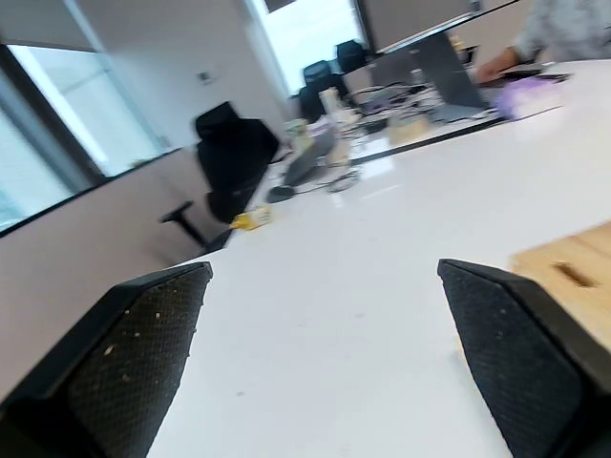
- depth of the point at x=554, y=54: 969 millimetres
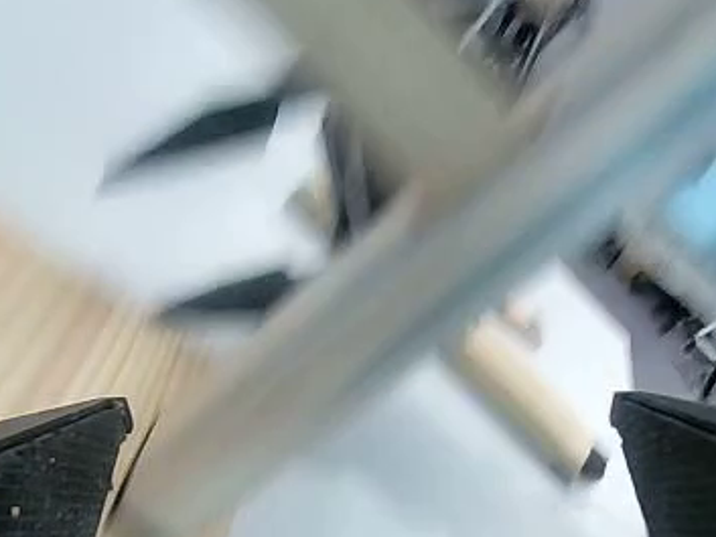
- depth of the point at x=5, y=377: 149 millimetres
